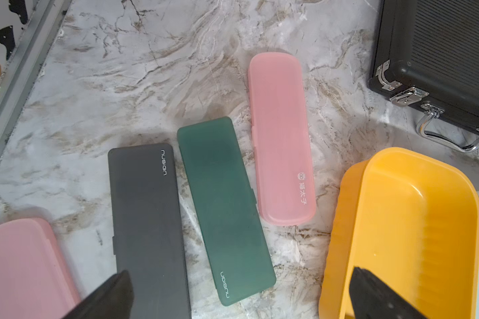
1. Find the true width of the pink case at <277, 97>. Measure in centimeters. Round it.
around 8 cm
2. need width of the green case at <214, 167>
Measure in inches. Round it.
around 3 in
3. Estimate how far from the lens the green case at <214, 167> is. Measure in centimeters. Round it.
around 27 cm
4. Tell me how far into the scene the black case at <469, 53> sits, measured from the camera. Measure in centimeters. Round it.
around 32 cm
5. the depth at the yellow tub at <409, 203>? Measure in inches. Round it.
around 13 in
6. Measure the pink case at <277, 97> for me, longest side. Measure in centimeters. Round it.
around 22 cm
